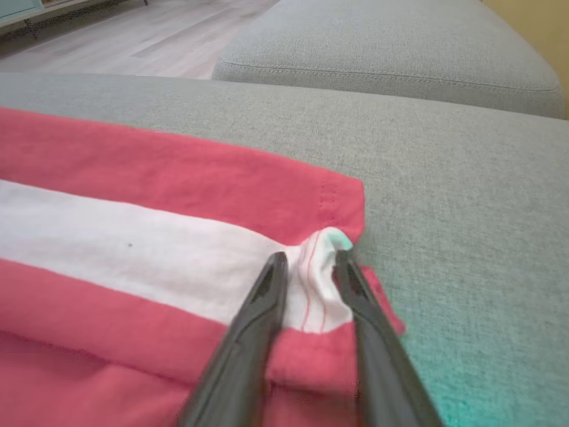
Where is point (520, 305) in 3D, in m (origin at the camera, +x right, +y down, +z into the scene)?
(0.092, 0.036, 0.104)

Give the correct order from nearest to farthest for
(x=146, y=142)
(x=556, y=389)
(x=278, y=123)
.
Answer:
1. (x=556, y=389)
2. (x=146, y=142)
3. (x=278, y=123)

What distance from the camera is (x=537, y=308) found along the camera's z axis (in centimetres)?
10.3

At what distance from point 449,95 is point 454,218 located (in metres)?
0.348

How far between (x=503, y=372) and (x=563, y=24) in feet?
2.265

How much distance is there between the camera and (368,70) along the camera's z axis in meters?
0.426

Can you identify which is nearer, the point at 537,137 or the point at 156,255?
the point at 156,255

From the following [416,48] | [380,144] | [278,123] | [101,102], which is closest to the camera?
[380,144]

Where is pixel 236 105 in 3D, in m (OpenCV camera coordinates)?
(-0.038, -0.085, 0.242)

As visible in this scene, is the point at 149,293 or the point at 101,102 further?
the point at 101,102

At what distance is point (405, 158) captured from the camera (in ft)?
0.582

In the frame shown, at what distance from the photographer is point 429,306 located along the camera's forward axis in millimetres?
106

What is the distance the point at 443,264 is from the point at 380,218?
0.035m

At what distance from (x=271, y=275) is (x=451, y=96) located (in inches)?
17.17

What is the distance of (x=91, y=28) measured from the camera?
2070 mm

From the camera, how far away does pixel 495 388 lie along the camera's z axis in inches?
3.33

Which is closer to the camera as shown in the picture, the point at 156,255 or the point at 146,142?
the point at 156,255

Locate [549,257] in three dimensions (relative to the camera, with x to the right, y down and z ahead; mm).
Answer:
(120, 19, 120)

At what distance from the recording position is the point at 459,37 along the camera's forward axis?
45.5 centimetres

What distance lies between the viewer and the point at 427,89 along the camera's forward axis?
1.343 ft

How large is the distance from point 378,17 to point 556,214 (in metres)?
0.502

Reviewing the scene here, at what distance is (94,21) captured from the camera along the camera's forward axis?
223.6 centimetres
